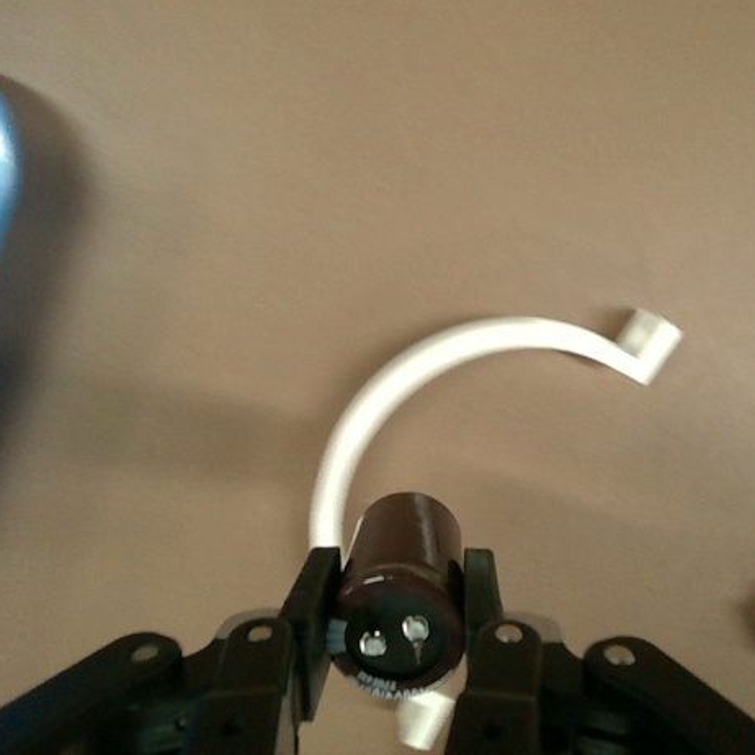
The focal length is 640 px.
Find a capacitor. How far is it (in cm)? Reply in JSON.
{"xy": [396, 625], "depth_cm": 13.1}
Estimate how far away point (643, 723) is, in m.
0.096
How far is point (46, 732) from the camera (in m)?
0.090
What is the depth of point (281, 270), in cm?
23.7
